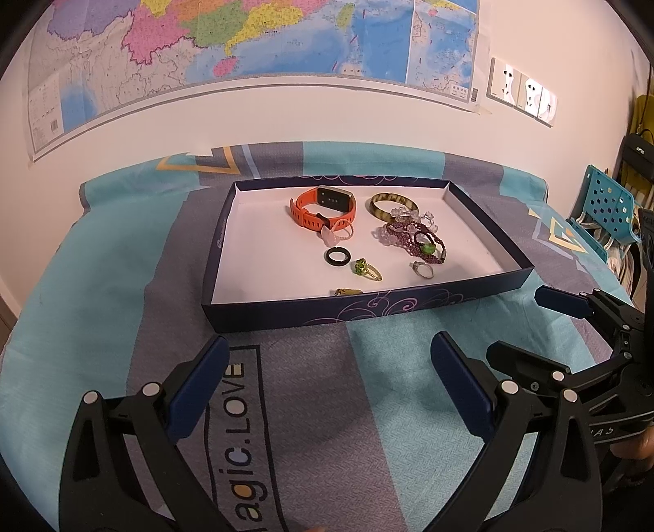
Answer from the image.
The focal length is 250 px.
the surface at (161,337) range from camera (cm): 15.1
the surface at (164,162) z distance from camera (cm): 31.2
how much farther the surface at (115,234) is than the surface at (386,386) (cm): 9.4
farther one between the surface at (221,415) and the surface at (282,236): surface at (282,236)
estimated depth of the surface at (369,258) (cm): 23.0
